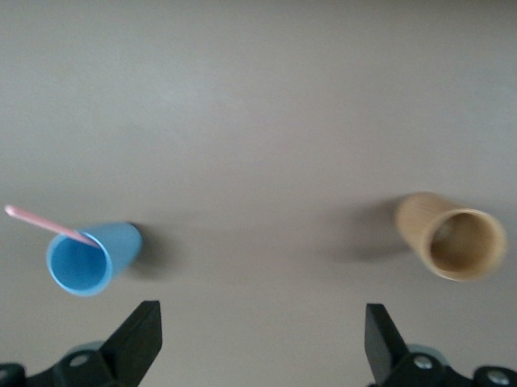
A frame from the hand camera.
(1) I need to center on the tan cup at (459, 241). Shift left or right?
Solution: Right
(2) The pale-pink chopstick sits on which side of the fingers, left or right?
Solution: Left
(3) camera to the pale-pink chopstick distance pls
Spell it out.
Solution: Three hundred fifty-nine millimetres
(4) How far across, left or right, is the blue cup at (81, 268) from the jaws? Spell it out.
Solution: Left: two hundred sixty-three millimetres
